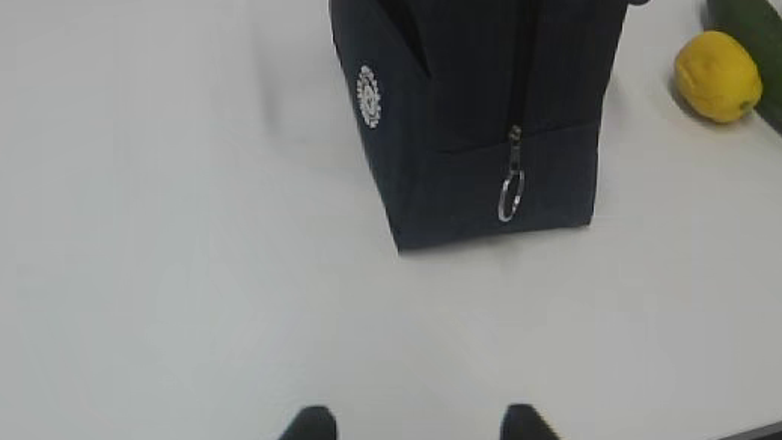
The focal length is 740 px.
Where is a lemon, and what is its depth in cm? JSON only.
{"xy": [717, 74], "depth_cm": 47.2}
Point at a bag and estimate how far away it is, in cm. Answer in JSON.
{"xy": [478, 76], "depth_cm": 32.7}
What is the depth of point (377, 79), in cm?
38.4
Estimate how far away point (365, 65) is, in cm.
39.8
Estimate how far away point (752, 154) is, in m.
0.475
